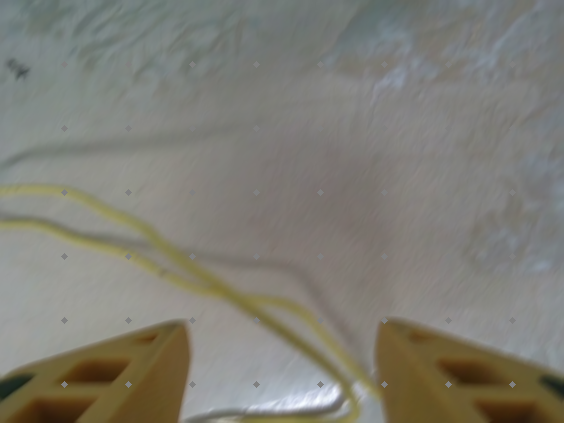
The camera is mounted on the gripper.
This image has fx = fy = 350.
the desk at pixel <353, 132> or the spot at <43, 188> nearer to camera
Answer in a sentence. It's the desk at pixel <353, 132>.
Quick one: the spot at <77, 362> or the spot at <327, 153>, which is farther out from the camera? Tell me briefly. The spot at <327, 153>.
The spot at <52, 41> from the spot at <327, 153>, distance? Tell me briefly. 0.123 metres or so.
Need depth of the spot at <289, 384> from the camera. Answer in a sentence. I'd estimate 0.135 metres.
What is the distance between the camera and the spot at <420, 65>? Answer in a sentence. I'd estimate 0.121 metres.
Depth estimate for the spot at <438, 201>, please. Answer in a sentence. The camera is 0.123 metres from the spot at <438, 201>.
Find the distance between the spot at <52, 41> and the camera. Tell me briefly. Roughly 0.143 metres from the viewpoint.
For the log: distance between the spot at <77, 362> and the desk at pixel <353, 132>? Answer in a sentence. I get 0.105 metres.
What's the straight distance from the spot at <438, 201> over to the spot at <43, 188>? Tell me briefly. Straight line: 0.159 metres.
